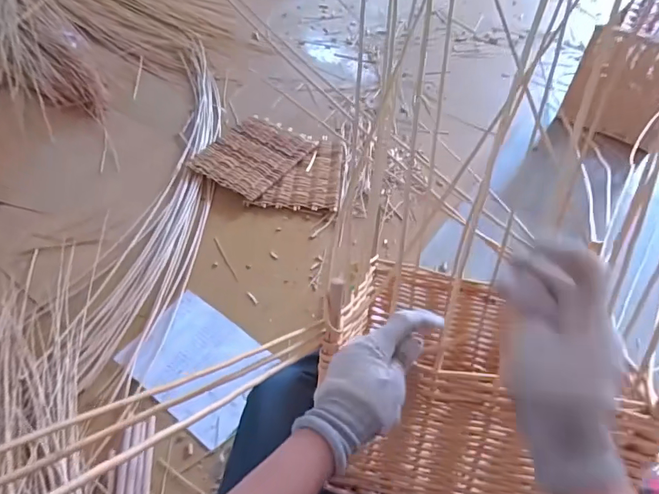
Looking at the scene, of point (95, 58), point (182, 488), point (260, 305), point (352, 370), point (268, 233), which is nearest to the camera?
point (352, 370)

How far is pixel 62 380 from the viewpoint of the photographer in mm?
890

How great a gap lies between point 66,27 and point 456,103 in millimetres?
1498

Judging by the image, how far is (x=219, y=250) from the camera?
113.9cm

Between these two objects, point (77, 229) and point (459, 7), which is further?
point (459, 7)

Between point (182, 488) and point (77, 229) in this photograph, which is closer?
point (182, 488)

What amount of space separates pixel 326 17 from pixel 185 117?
2.429ft

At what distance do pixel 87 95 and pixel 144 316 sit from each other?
88.4cm

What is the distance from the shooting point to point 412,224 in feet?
3.988

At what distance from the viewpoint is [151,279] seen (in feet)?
3.525

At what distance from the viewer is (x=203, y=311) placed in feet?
3.399

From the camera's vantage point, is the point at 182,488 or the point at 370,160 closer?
the point at 182,488

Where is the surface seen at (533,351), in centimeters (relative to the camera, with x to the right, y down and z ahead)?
(14.0, 7.2, 32.8)

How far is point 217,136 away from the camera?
4.513ft

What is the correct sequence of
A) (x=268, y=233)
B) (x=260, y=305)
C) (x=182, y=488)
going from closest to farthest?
(x=182, y=488), (x=260, y=305), (x=268, y=233)

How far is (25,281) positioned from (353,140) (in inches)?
36.46

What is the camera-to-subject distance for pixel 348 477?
0.529m

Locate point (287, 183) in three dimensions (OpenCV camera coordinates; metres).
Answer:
(-0.116, -0.175, 1.258)

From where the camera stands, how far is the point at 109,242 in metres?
1.132

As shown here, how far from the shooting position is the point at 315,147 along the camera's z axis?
52.16 inches

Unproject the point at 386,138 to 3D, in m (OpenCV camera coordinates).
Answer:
(0.166, -0.316, 1.362)

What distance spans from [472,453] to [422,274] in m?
0.287

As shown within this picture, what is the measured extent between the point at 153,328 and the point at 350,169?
0.666m
